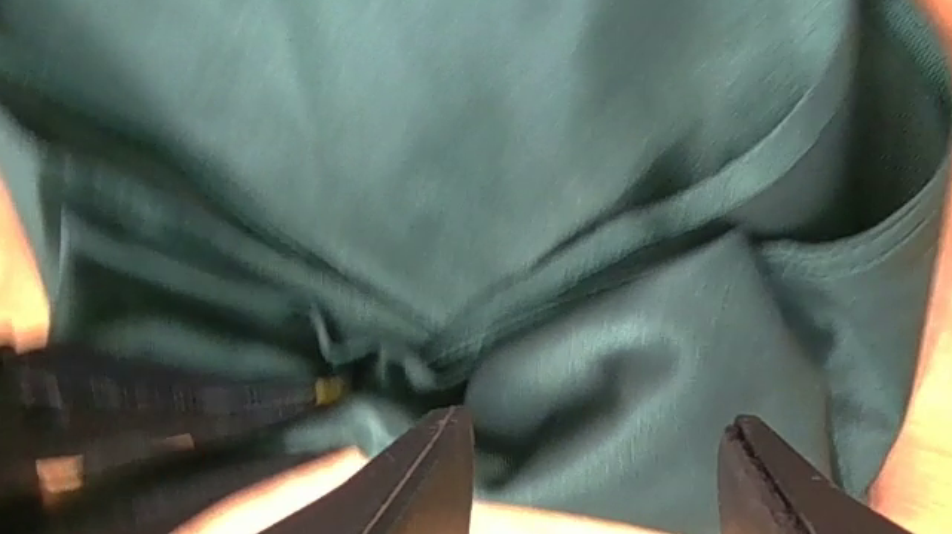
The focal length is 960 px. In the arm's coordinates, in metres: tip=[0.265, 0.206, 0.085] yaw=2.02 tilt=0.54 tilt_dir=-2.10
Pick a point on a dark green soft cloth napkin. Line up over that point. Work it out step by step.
Dark green soft cloth napkin: at (450, 66)
Where the gripper would land: (683, 284)
Gap right in the picture ≈ -0.056 m
Gap up in the picture ≈ 0.040 m
Picture right, in the arm's axes = (cos(yaw), sin(yaw)) = (cos(2.02), sin(2.02)) = (-0.434, 0.901)
Picture up, in the arm's axes = (-sin(yaw), cos(yaw)) = (-0.901, -0.434)
Move = gap right * picture right + gap up * picture up = -0.056 * (-0.434, 0.901) + 0.040 * (-0.901, -0.434) = (-0.012, -0.068) m
Goal = tip + move = (0.265, 0.206) + (-0.012, -0.068) = (0.253, 0.138) m
Length of the move = sqrt((-0.012)^2 + (-0.068)^2) = 0.069 m
Already lined up (within 0.02 m)? 0.069 >= 0.02, so no
